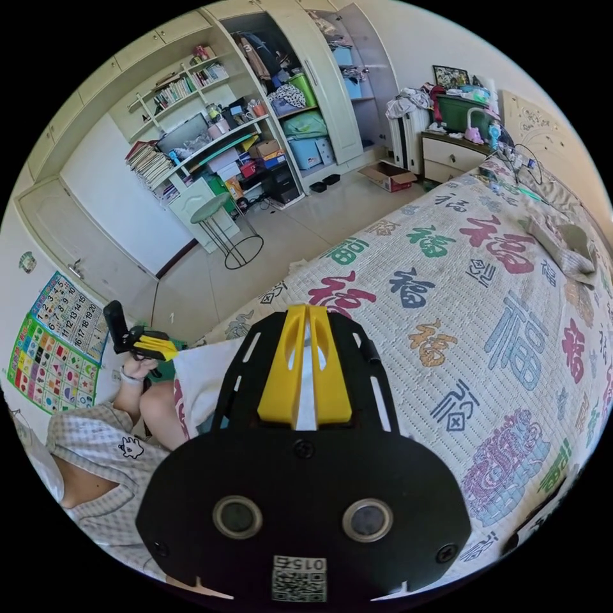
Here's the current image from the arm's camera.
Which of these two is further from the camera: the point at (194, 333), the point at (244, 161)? The point at (244, 161).
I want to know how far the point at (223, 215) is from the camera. 57.7 inches.
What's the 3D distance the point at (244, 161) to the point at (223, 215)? 25.6 inches.
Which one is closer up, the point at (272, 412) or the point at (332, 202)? The point at (272, 412).
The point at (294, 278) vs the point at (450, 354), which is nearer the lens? The point at (450, 354).
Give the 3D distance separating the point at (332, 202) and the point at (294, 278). 53.2 inches.
